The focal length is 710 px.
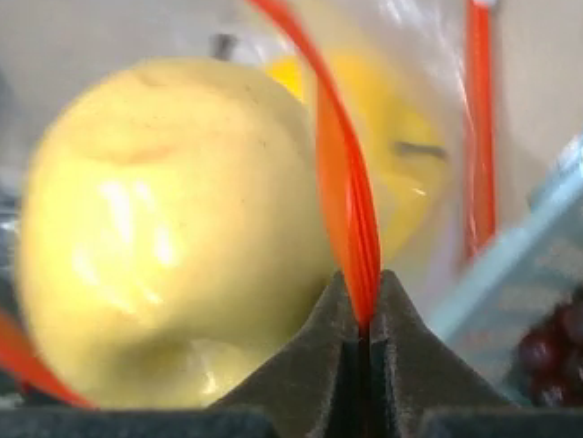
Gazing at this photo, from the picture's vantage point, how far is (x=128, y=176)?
0.443ft

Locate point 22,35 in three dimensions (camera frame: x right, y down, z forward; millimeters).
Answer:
(-208, -143, 569)

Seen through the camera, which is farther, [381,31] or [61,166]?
[381,31]

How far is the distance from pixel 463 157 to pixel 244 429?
367 millimetres

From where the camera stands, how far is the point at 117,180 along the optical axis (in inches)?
5.33

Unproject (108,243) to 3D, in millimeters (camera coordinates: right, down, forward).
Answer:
(-33, 4, 134)

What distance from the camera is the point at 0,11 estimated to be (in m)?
0.583

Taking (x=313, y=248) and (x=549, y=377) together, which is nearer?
(x=313, y=248)

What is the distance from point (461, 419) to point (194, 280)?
0.099 metres

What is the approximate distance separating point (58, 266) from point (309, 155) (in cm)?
5.3

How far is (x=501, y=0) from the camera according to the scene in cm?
38.5

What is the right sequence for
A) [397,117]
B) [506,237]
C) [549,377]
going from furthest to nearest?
[397,117] > [549,377] > [506,237]

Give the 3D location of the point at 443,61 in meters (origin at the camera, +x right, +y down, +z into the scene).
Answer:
(0.088, -0.090, 0.398)

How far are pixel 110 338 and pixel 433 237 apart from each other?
0.920 feet

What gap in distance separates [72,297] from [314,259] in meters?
0.046

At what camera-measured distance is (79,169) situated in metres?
0.140

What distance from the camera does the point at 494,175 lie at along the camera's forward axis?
378 mm

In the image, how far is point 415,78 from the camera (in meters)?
0.404

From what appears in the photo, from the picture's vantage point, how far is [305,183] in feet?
0.467

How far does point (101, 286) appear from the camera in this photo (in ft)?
0.438

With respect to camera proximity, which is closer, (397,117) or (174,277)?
(174,277)

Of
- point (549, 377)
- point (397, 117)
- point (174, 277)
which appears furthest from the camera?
point (397, 117)
